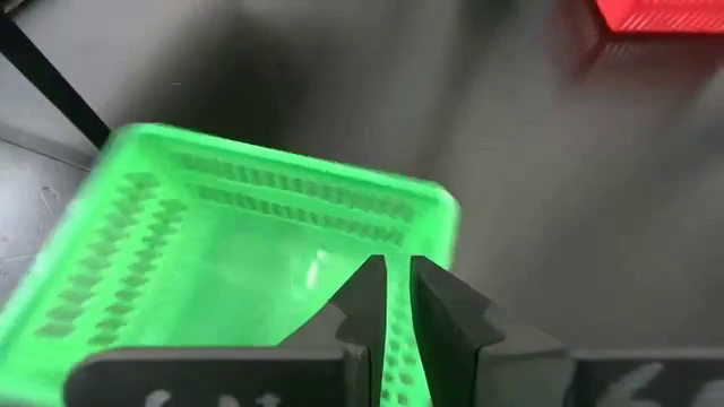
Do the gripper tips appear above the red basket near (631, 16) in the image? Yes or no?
No
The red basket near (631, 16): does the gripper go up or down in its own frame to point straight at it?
Up
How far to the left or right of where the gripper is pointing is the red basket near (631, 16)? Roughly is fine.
Right: 205 mm
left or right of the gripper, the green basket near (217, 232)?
Left
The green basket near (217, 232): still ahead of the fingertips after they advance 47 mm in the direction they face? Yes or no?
Yes
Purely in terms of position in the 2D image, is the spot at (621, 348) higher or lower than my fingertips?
Lower
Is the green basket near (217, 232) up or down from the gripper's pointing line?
Down
